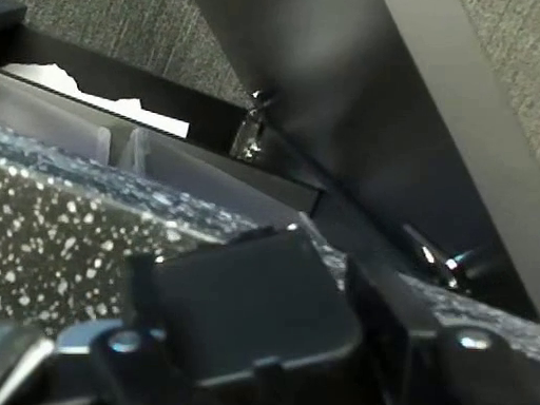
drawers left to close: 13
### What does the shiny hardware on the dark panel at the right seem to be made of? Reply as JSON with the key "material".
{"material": "metal"}

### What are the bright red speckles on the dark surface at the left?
The speckles are white, not red.

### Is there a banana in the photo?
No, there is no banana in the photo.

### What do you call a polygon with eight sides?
A polygon with eight sides is called an octagon.

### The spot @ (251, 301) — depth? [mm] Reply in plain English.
The camera is 144 millimeters from the spot @ (251, 301).

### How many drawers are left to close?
13 drawers

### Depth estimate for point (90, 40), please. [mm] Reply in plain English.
It's about 992 millimeters away.

